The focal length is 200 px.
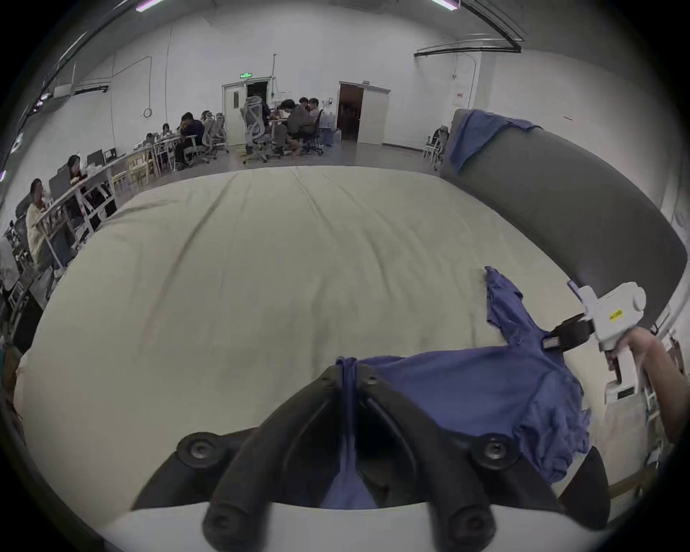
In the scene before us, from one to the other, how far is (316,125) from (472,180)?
3516 mm

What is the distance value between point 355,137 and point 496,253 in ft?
23.740

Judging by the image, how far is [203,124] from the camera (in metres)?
2.702

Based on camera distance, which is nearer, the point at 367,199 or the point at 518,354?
the point at 518,354

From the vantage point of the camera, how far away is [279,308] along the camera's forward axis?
0.310 meters

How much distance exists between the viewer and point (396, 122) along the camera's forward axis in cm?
568.3

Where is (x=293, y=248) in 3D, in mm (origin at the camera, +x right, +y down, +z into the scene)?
(-112, -61, 426)

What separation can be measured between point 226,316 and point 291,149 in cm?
403.5

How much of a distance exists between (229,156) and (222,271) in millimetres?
4792

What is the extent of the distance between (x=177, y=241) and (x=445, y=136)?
5.417 meters

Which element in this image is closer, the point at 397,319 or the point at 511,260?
the point at 397,319

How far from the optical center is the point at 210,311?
0.941 feet

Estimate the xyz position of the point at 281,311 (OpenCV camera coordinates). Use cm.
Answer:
(-10.0, 5.5, 30.6)

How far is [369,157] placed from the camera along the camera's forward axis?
4.199 metres

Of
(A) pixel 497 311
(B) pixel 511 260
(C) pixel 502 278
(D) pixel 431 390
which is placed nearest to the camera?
(D) pixel 431 390

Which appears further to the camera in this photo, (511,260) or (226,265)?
(511,260)

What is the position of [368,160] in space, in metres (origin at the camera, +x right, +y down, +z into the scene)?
(0.486, -2.473, 3.894)

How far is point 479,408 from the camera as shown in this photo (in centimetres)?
14.6

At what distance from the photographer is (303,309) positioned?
1.032 feet

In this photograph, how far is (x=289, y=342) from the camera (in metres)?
0.270

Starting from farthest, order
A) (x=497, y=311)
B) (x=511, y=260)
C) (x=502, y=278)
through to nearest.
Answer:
(x=511, y=260) → (x=502, y=278) → (x=497, y=311)

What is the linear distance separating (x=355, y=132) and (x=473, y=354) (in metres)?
7.563

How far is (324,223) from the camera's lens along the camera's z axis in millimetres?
514
